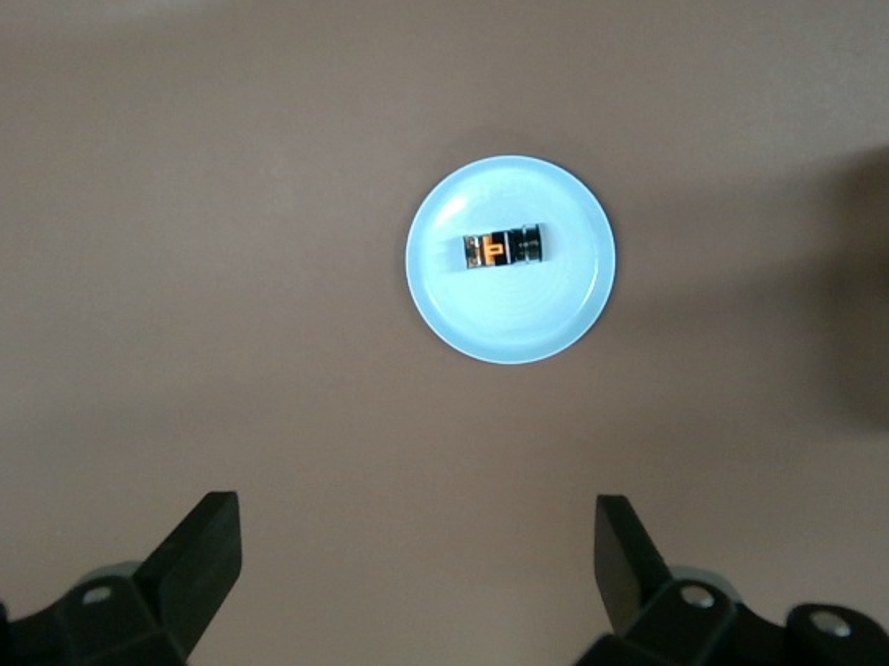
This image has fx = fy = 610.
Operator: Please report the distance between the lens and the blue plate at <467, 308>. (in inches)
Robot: approximately 21.9 in
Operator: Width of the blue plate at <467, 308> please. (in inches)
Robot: approximately 7.4 in
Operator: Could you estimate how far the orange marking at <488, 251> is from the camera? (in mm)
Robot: approximately 519 mm
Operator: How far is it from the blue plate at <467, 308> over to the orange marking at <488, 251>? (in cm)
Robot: approximately 6.4 cm
